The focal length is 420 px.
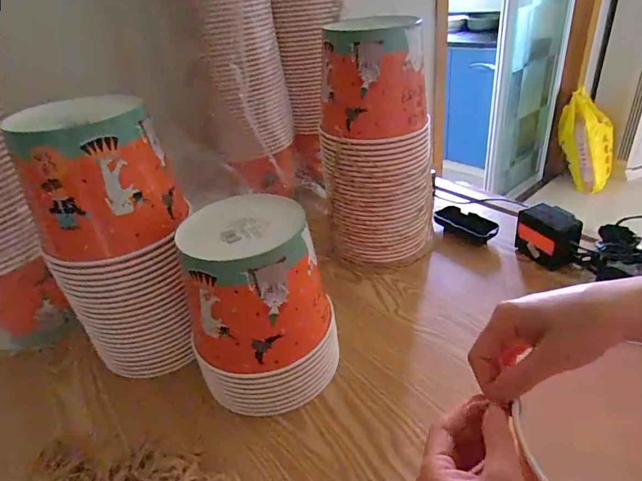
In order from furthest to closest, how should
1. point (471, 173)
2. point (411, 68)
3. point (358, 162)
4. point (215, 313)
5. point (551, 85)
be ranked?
point (471, 173)
point (551, 85)
point (358, 162)
point (411, 68)
point (215, 313)

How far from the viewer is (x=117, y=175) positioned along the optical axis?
40.9 centimetres

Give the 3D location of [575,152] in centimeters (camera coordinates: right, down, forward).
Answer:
(134.6, -46.2, 215.9)

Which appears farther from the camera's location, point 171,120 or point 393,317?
point 171,120

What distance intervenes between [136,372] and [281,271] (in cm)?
26.3

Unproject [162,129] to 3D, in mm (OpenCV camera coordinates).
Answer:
(-260, -183, 693)

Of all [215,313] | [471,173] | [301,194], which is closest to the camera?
[215,313]

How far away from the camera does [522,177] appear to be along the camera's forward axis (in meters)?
2.205

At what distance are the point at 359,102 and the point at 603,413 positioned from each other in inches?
17.05

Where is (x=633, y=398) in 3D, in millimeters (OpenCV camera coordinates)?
(303, 154, 397)

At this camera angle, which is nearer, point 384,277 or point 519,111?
point 384,277

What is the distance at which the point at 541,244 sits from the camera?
598 mm

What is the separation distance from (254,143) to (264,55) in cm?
14.2

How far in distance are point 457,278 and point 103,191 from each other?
47.0 cm

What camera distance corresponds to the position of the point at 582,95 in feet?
6.865

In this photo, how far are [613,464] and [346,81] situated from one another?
497mm

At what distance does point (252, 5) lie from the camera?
64.6cm

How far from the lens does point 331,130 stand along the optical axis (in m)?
0.563

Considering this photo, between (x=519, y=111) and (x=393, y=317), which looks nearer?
(x=393, y=317)

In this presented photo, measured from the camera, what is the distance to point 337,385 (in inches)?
18.68

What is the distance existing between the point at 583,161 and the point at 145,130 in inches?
92.62

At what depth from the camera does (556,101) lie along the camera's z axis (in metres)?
2.040

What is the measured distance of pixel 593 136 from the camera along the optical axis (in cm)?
209.4
